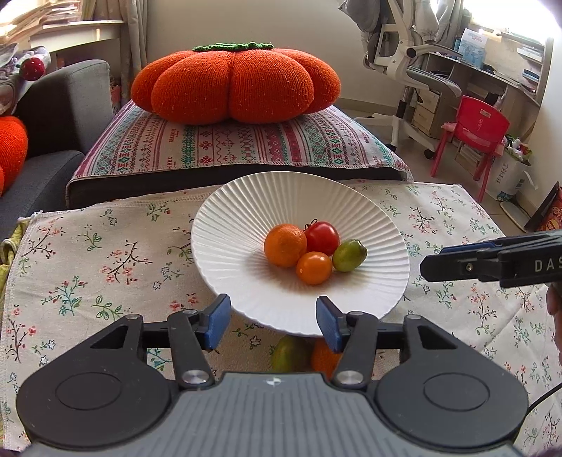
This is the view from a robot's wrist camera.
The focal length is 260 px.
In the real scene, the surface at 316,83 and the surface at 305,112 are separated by 5.9 centimetres, point to point.
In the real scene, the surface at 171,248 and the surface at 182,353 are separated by 21.4 centimetres, point to point.
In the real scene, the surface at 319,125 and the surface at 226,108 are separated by 16.5 centimetres, point to point.
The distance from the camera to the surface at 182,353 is 7.1 centimetres.
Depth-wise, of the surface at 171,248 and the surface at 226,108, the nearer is the surface at 171,248.
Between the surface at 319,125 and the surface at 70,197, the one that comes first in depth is the surface at 70,197.
